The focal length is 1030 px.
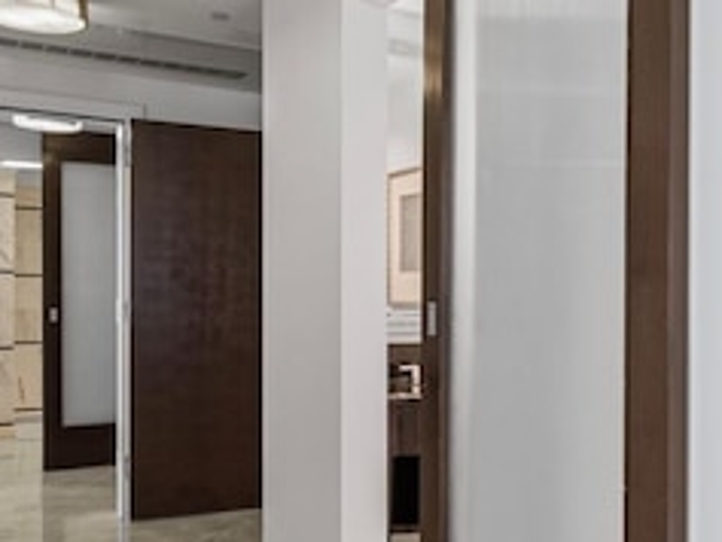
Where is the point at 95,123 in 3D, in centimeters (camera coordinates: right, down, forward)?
(-133, -76, 587)

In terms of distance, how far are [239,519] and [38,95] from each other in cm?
236

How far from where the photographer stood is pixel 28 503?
6.31 metres

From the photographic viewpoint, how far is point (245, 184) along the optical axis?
604cm

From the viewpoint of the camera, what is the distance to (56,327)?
7.69 metres

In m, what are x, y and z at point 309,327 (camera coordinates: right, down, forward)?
(-0.17, 0.20, 3.78)

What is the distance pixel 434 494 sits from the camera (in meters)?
2.65

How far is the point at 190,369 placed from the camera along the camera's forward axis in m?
5.83

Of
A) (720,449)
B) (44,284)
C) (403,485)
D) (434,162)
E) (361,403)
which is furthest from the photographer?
(44,284)

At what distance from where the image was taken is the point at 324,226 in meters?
3.66

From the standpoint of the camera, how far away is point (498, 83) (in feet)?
8.08

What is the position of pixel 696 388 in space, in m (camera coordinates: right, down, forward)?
(0.60, 0.21, 1.77)

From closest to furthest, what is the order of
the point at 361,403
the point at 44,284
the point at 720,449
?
the point at 720,449, the point at 361,403, the point at 44,284

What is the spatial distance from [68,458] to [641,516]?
630 cm

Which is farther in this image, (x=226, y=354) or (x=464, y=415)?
(x=226, y=354)

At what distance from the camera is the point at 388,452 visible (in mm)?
3620

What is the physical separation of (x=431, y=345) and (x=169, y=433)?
334 centimetres

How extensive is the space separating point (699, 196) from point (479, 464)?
1002mm

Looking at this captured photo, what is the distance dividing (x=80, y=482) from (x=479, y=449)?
16.6 ft

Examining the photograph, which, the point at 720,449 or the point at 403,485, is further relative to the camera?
the point at 403,485

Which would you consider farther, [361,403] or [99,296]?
[99,296]

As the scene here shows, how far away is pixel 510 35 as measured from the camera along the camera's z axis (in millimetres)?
2419

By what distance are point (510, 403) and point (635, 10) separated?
3.09 ft
